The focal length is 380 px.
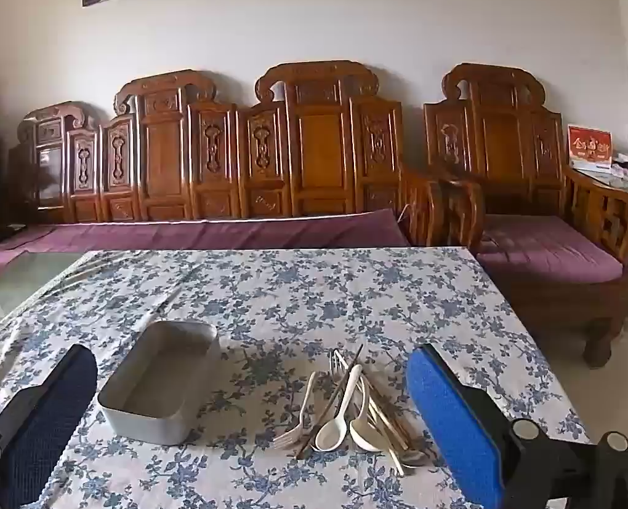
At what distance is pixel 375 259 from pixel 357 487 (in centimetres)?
59.8

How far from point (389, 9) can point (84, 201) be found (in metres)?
1.704

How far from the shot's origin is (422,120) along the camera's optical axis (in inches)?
60.35

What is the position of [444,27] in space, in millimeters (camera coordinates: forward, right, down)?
(1371, 610, -965)

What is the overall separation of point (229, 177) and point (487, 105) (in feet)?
3.845

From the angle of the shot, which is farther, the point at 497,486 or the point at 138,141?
the point at 138,141

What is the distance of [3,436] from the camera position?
55mm

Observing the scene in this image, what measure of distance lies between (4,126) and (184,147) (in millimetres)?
1273

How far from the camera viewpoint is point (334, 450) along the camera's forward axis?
41.0cm

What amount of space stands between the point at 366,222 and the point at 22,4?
87.62 inches

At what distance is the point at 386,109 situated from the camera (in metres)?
1.475

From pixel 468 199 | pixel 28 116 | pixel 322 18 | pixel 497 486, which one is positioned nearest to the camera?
pixel 497 486

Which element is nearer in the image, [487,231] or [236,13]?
[487,231]

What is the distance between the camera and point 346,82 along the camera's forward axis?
4.781 feet

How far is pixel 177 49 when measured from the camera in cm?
146.1

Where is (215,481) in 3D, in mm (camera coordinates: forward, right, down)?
(363, -101, 258)

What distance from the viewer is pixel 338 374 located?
540 millimetres

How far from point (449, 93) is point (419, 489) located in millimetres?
1514

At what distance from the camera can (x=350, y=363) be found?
1.845 ft

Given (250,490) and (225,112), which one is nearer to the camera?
(250,490)

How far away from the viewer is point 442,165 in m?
1.495

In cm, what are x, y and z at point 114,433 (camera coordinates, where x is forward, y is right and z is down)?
(40.9, -25.2, 24.1)

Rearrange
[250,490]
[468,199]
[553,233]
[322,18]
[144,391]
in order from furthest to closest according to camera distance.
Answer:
[322,18] > [553,233] > [468,199] > [144,391] > [250,490]
